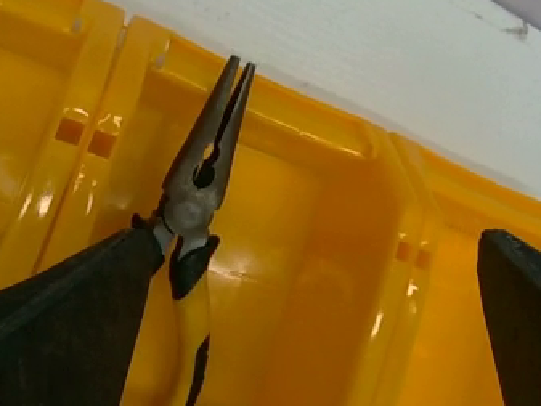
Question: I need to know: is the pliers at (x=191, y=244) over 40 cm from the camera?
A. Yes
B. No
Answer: B.

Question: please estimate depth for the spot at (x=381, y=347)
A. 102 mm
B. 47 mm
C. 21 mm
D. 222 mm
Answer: D.

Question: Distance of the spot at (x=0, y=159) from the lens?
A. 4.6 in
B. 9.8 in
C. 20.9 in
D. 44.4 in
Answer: B.

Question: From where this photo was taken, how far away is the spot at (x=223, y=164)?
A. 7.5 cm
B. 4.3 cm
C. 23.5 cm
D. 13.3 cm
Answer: C.

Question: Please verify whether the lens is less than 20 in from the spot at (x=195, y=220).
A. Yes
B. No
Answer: A.

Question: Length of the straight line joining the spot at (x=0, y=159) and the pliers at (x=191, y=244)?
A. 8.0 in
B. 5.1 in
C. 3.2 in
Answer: C.

